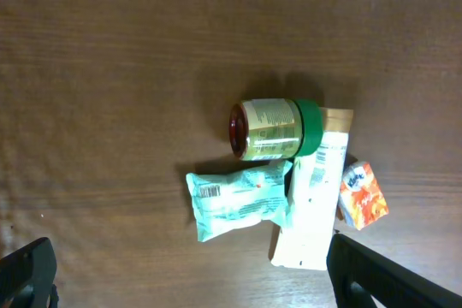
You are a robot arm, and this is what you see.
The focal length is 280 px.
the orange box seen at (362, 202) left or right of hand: Right.
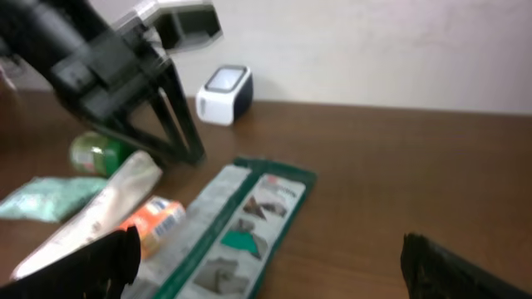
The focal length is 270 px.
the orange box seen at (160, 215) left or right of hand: Left.
